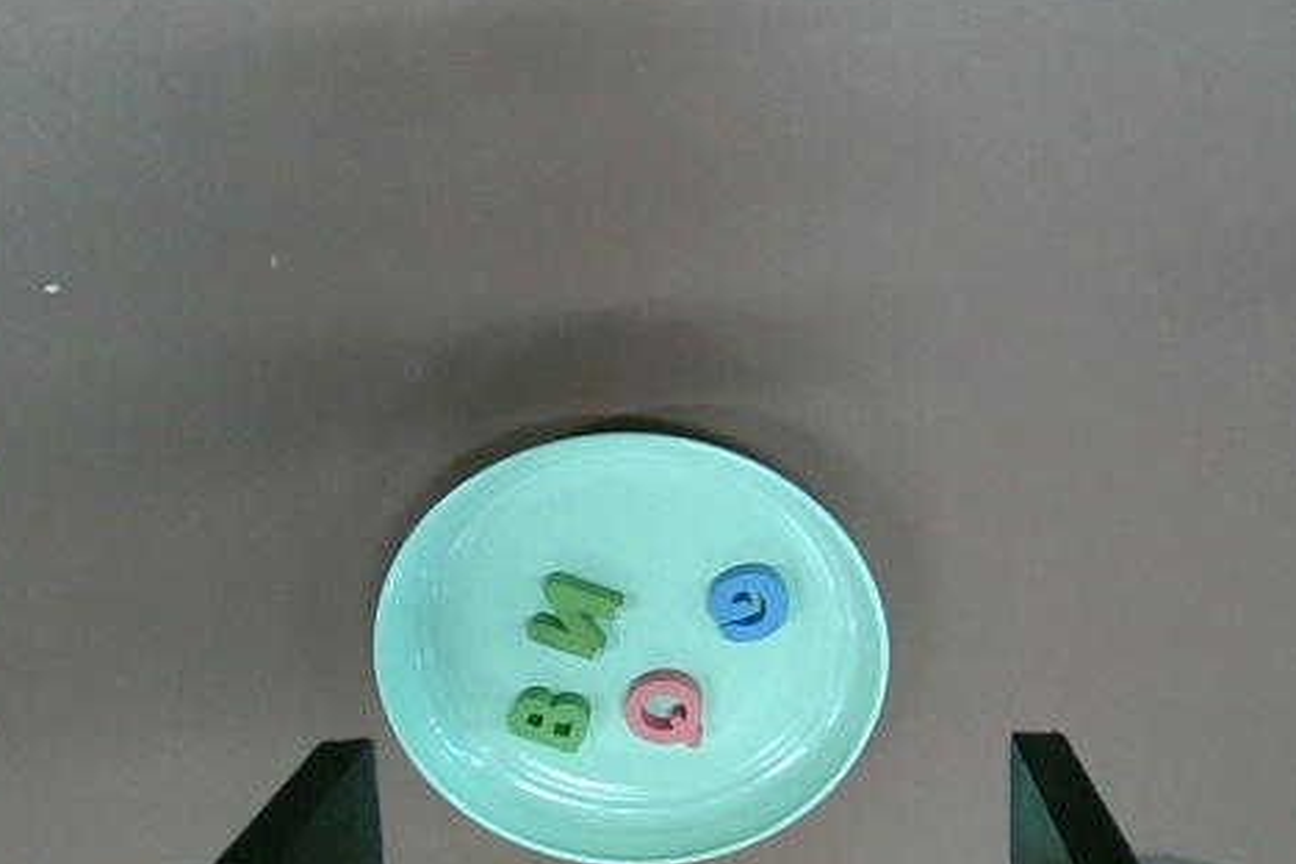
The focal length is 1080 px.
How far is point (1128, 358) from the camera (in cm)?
40.3
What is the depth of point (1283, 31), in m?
0.363
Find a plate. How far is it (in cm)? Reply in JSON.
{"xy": [632, 635], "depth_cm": 43.4}
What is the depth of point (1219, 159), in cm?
37.7
